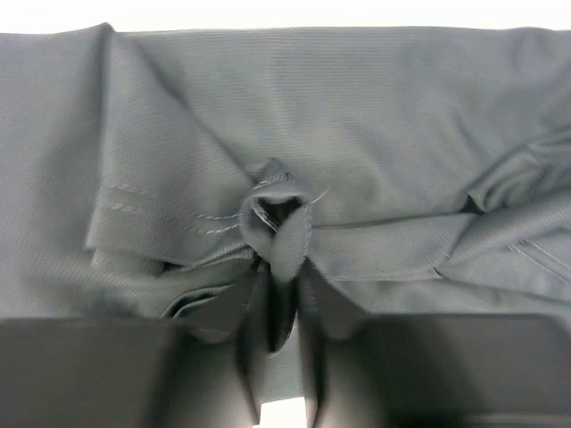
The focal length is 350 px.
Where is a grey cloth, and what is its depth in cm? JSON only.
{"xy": [413, 146], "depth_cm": 16.3}
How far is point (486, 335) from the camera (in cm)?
3.2
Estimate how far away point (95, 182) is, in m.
0.13
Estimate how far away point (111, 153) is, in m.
0.12
